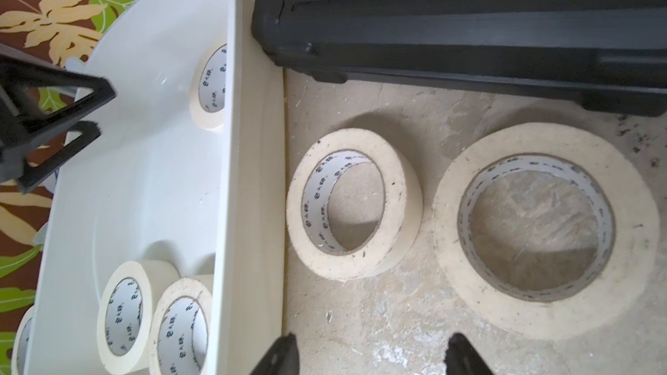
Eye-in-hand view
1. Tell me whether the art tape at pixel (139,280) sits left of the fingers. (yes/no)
yes
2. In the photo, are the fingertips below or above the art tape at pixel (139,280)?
below
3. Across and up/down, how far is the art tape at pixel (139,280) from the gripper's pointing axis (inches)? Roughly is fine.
11 inches left, 7 inches down
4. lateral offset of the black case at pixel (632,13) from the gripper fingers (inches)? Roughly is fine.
5 inches right
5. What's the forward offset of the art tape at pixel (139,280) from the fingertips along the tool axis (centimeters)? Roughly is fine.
20 centimeters
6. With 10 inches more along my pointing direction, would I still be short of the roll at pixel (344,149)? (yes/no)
no
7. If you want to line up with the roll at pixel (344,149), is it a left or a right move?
left
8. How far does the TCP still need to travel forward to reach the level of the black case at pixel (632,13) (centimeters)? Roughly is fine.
9 centimeters
